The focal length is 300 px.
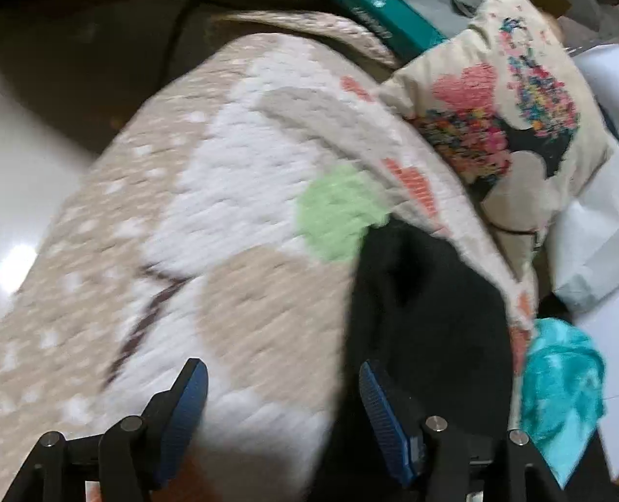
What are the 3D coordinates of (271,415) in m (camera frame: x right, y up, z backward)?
(-0.017, -0.077, -0.124)

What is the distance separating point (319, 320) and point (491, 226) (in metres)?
0.354

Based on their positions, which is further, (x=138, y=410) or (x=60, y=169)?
(x=60, y=169)

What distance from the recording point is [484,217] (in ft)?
1.245

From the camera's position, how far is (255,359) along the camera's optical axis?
0.131 m

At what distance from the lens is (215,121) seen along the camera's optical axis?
0.178 m

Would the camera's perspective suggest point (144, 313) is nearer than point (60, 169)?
Yes

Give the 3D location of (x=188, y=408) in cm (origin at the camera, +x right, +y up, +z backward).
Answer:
(-4.0, -5.2, -8.3)

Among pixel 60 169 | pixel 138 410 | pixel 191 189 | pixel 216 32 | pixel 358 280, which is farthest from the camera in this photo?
pixel 60 169

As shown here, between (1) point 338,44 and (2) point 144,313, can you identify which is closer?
(2) point 144,313

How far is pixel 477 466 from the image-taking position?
58 mm

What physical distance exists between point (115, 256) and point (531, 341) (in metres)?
0.567

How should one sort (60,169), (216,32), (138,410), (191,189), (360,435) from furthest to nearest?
(60,169), (216,32), (191,189), (360,435), (138,410)

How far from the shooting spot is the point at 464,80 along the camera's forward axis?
27.9cm

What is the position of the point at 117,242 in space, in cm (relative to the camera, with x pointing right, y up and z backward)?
(-9.3, 0.7, -12.4)

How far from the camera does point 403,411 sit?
7.8 cm

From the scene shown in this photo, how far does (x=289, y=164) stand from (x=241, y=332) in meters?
0.111

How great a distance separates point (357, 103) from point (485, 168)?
18.9cm

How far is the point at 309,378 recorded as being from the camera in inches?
5.57

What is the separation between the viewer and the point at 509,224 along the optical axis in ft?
1.183

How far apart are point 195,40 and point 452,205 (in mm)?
465

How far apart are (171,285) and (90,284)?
0.041m

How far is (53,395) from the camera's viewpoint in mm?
83
